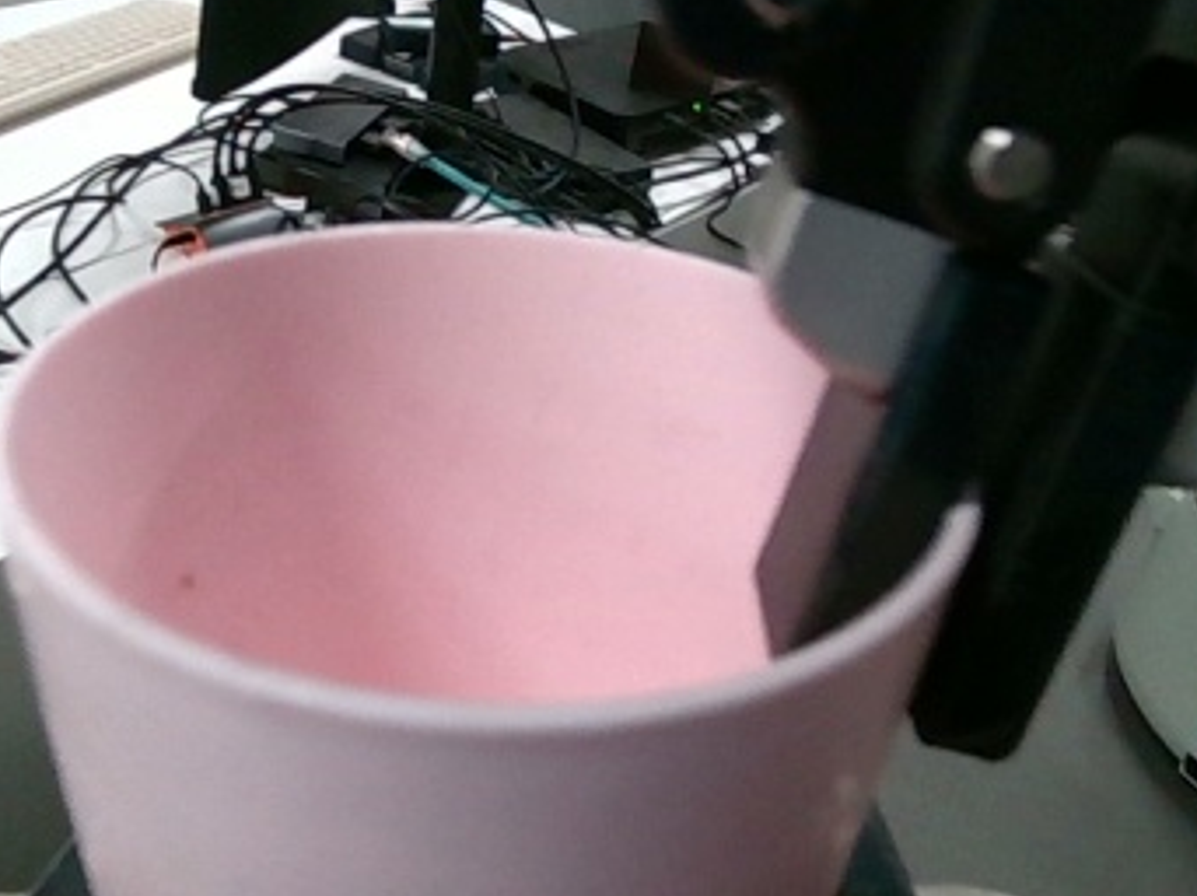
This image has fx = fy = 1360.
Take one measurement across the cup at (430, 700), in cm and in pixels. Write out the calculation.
True size ≈ 6.0 cm
Opposite edges: (40, 700), (904, 700)
Apparent size = 904 - 40 = 864 px
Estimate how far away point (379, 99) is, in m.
1.107
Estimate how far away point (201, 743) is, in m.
0.081
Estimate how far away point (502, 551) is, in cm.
14.8
